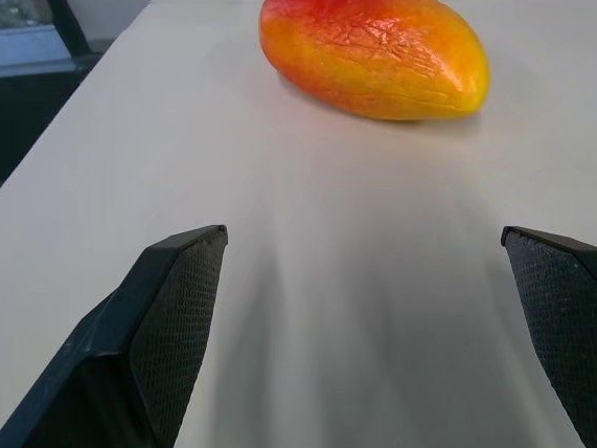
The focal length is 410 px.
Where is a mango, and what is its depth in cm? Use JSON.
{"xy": [372, 46], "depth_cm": 15.9}
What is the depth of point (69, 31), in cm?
84.8
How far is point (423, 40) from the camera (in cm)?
15.5
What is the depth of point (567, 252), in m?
0.077
